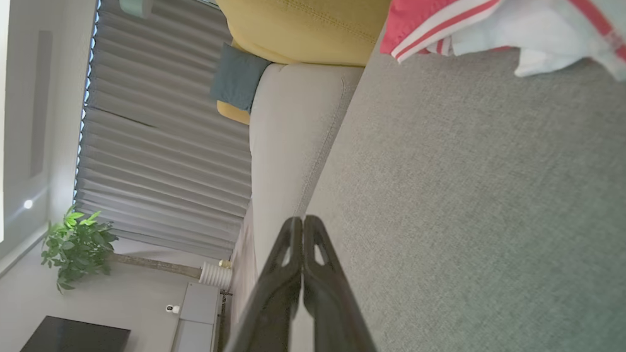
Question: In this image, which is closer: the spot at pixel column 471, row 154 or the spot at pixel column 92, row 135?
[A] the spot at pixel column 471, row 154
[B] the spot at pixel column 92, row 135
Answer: [A] the spot at pixel column 471, row 154

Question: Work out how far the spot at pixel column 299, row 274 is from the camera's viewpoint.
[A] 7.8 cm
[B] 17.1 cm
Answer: [A] 7.8 cm

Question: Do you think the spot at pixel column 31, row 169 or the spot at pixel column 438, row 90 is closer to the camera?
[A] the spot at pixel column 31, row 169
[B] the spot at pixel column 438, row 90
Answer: [B] the spot at pixel column 438, row 90

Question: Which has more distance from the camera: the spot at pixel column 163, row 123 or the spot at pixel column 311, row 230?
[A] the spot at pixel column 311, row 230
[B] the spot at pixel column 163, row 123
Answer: [B] the spot at pixel column 163, row 123

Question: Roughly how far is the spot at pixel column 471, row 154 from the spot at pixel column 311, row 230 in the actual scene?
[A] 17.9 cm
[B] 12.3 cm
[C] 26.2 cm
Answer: [B] 12.3 cm

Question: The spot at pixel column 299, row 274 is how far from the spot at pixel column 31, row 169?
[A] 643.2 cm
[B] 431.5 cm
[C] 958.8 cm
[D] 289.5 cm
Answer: [B] 431.5 cm

